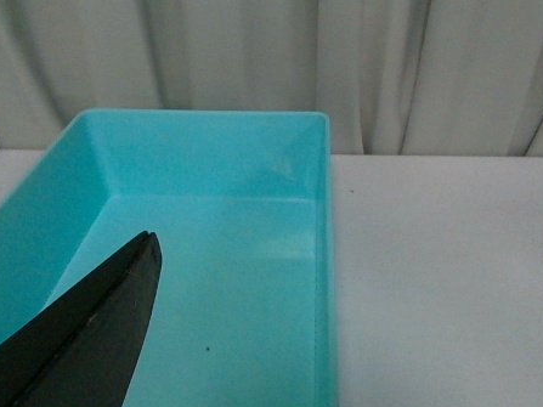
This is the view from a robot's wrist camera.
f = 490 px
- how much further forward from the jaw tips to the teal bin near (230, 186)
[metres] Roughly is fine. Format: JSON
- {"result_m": 0.33}
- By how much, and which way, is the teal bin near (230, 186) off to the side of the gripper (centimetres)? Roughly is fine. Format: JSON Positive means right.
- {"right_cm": -8}
